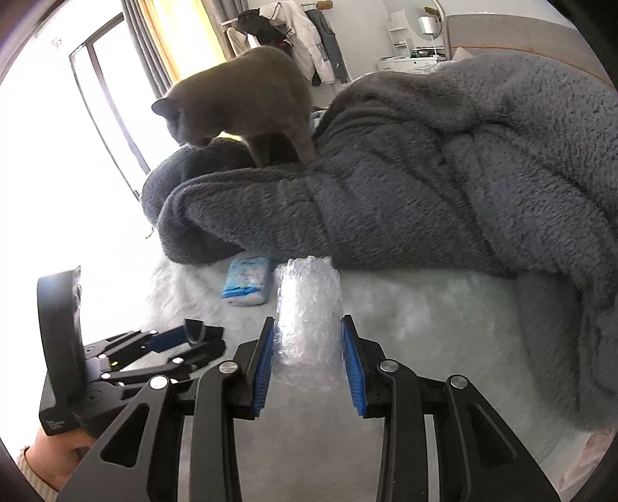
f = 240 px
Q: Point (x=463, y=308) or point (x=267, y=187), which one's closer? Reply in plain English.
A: Pretty sure it's point (x=463, y=308).
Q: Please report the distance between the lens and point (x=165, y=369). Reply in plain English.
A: Its depth is about 13.2 centimeters.
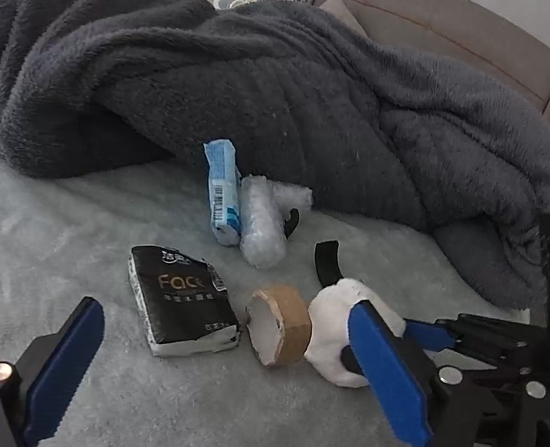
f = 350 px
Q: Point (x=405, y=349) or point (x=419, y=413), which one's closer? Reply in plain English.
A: Pretty sure it's point (x=419, y=413).
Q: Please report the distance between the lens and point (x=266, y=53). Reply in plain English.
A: Its depth is about 33.4 centimeters.
